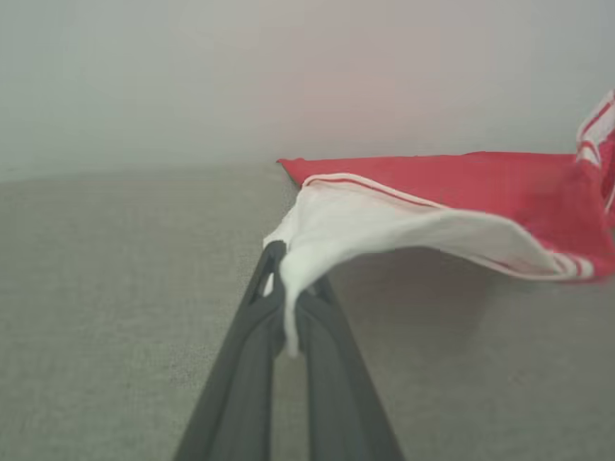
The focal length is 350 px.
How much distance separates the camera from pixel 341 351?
0.226ft

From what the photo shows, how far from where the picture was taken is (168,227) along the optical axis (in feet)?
1.023

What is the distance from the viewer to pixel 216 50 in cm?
45.1

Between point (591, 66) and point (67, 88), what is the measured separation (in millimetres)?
784

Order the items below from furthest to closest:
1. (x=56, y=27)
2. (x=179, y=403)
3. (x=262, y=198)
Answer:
(x=56, y=27) → (x=262, y=198) → (x=179, y=403)

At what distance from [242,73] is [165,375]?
408 millimetres

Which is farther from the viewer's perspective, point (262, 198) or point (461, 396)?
point (262, 198)

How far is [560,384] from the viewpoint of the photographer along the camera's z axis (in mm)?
214

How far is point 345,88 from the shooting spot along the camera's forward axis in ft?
1.662

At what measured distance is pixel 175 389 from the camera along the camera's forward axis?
0.200m

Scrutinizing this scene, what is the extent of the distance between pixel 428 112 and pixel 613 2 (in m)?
0.292

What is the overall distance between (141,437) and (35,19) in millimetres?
498

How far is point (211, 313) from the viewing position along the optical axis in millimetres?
240

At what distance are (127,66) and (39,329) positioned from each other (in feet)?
1.215

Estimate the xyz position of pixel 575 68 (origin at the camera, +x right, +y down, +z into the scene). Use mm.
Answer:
(420, -255, 525)

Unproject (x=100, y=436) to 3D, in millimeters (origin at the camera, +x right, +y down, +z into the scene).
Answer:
(-111, 111, 180)

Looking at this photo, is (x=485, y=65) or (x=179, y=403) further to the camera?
(x=485, y=65)

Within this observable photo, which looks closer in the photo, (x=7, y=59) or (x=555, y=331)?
(x=555, y=331)

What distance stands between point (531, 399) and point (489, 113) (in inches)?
19.26

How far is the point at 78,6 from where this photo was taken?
0.398 metres

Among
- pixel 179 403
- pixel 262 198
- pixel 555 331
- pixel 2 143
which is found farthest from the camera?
pixel 2 143

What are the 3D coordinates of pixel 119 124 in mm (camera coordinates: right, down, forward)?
(-280, -159, 501)

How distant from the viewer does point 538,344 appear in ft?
0.770
